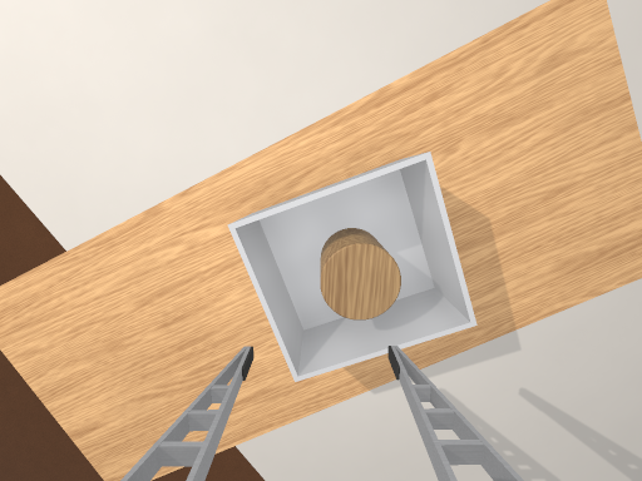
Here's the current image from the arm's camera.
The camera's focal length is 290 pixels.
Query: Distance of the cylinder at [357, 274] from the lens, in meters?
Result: 0.191 m
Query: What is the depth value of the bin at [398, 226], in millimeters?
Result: 249 mm
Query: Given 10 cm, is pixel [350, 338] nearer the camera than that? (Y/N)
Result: N
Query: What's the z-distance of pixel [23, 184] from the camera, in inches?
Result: 9.7 in
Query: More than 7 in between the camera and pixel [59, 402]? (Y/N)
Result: Y
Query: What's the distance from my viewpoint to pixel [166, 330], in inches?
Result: 10.8 in
